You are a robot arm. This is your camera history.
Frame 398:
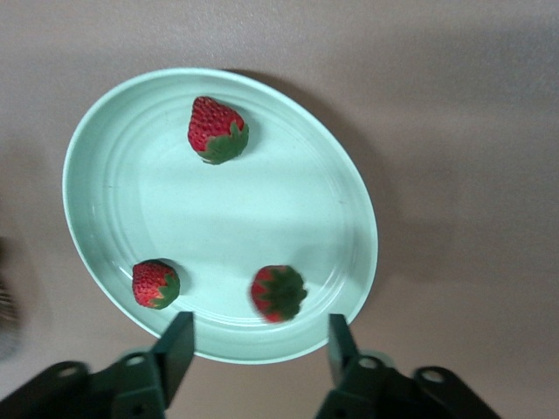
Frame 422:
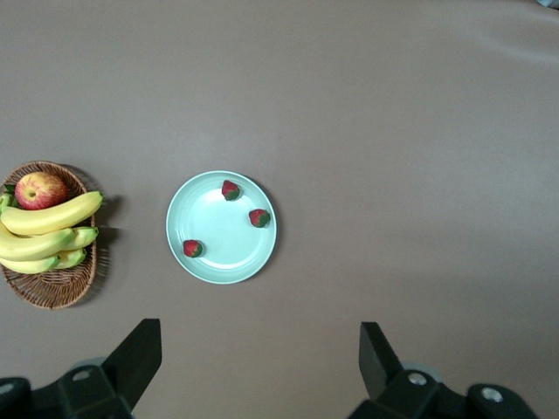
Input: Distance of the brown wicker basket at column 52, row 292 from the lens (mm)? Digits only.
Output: 654
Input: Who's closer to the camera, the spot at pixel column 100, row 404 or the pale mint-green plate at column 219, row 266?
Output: spot at pixel column 100, row 404
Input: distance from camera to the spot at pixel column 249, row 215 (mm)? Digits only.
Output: 589
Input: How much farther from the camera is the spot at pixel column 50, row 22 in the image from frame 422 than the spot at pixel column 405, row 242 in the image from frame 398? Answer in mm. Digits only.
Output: 420
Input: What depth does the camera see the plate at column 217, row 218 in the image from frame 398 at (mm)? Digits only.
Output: 224
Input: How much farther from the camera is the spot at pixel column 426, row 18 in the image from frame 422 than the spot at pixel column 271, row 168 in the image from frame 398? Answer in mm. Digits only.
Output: 341
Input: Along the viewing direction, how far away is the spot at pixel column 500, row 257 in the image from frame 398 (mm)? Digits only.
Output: 197
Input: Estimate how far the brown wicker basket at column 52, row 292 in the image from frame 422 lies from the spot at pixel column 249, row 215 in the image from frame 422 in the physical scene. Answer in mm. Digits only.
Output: 424
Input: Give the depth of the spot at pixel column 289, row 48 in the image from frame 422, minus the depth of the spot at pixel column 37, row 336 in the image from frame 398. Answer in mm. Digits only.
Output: 242
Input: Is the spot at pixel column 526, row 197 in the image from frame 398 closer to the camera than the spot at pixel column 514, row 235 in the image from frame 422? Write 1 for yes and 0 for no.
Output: 1
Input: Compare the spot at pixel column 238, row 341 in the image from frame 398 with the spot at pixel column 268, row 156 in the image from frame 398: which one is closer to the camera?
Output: spot at pixel column 268, row 156 in the image from frame 398
